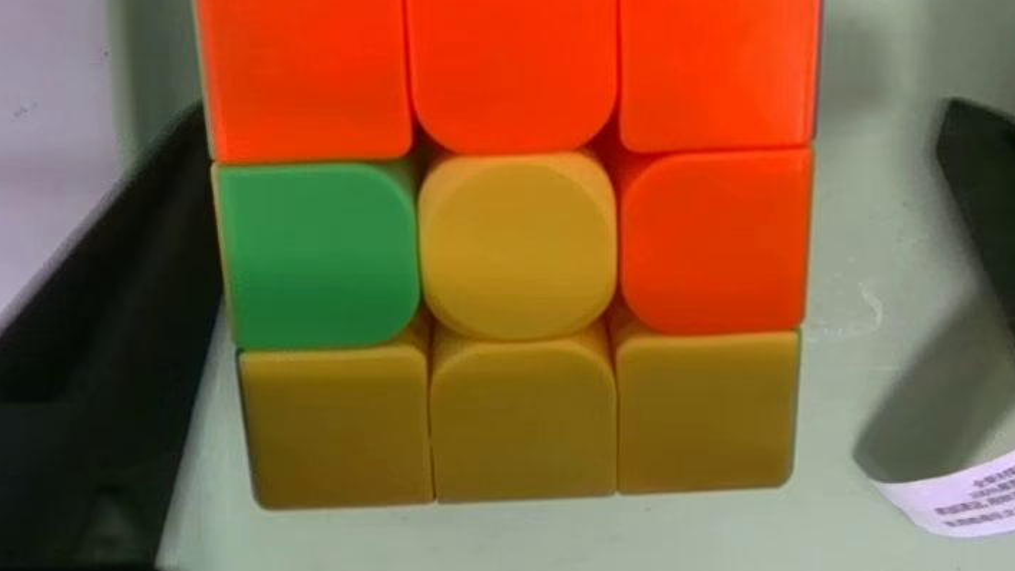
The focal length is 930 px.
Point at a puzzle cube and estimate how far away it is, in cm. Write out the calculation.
Location: (516, 244)
Edges: (419, 251), (616, 242)
Size in the image = √((616 − 419)² + (251 − 242)²) = 197 px
Real size ≈ 1.9 cm
Depth = focal length × real size / size in the image = 930 × 1.9 / 197 = 9.0 cm
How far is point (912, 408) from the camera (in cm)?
15.7
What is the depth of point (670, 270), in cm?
8.9
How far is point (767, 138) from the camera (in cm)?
8.6
